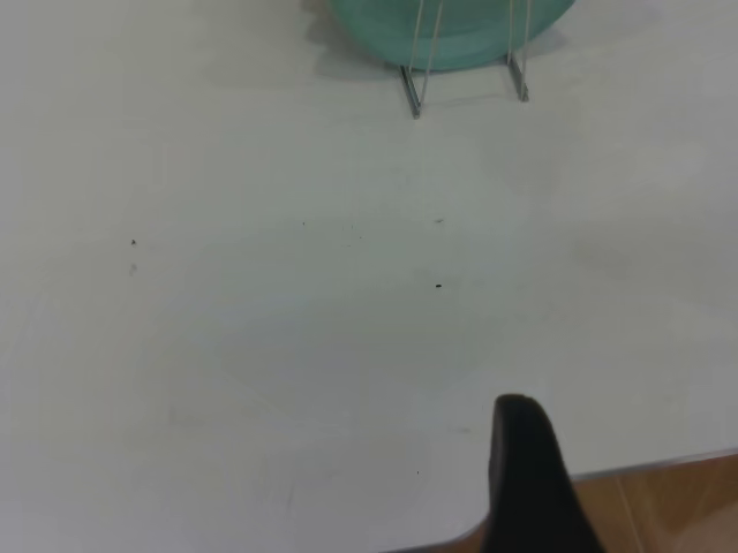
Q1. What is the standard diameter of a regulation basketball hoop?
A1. A regulation basketball hoop has an inside diameter of 18 inches, or about 46 centimetres.

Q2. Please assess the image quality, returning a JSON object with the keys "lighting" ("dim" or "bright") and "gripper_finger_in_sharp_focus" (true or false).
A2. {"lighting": "dim", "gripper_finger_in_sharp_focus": false}

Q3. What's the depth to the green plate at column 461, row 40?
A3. 0.548 m

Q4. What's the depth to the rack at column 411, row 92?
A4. 0.545 m

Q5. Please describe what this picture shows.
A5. The picture shows a scuffed, pale tabletop seen from above, with a rounded green object and thin metal wires at the top edge, a dark gripper finger at the bottom, and a brown surface in the lower right corner.

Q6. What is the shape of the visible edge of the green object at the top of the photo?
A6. Curved, like an arc

